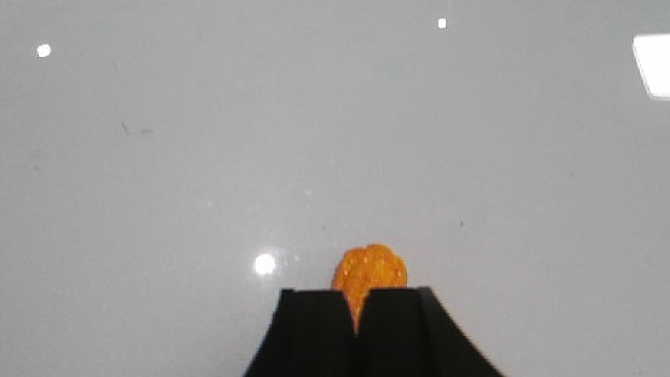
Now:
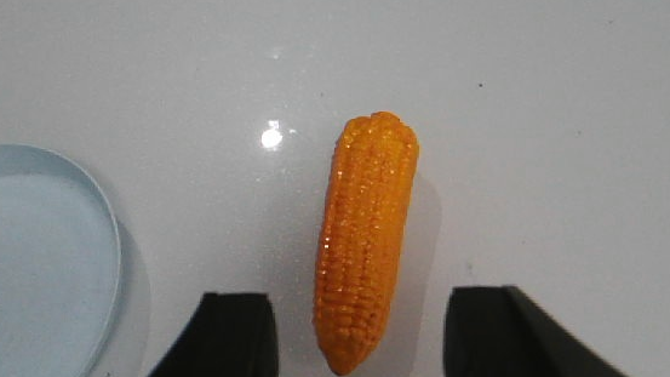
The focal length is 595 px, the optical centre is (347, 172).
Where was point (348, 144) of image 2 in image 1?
[346, 271]
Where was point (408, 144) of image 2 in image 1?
[398, 272]
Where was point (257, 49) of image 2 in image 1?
[268, 186]
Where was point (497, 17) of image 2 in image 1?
[475, 166]
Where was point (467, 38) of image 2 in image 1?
[449, 182]
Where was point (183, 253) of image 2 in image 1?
[192, 370]
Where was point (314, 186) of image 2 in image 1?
hidden
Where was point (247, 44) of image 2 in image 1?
[260, 182]
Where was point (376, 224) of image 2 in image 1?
hidden
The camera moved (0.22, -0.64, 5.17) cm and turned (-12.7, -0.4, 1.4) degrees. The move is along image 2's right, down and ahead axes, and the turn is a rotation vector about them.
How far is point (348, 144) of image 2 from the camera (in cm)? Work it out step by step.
In image 1: (346, 271)
Lens distortion: small
With the camera's turn undone = (346, 271) rotated by (12.7, 0.4, -1.4) degrees = (351, 138)
Disparity in y = 138 - 144 = -6 px, too small to triangulate
Depth: about 31.6 cm
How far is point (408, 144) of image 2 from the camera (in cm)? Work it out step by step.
In image 1: (398, 272)
Lens distortion: small
With the camera's turn undone = (398, 272) rotated by (12.7, 0.4, -1.4) degrees = (402, 138)
Disparity in x = 402 - 408 = -6 px, too small to triangulate
Depth: about 31.6 cm
